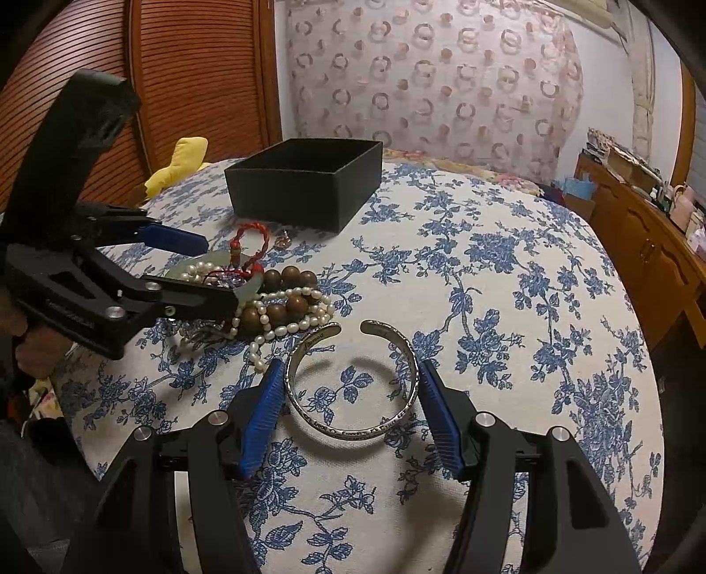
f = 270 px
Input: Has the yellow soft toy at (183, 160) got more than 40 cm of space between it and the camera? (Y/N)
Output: Y
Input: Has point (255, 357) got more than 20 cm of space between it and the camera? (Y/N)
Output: N
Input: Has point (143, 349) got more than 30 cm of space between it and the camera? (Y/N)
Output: N
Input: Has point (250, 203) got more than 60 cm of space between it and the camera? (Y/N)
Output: N
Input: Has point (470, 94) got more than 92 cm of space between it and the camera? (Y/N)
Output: Y
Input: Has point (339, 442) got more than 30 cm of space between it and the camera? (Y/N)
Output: N
